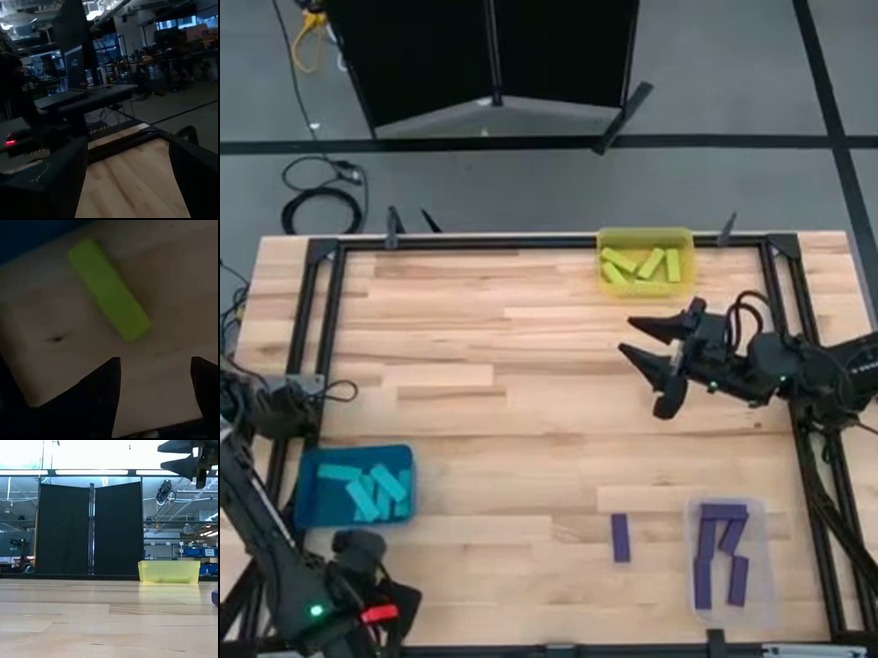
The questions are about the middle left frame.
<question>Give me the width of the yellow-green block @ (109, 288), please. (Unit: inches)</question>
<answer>That'd be about 1 in.</answer>
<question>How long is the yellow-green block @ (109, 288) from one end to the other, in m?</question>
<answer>Probably 0.08 m.</answer>
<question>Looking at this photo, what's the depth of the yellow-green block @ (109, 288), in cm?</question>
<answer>Depth: 15 cm.</answer>
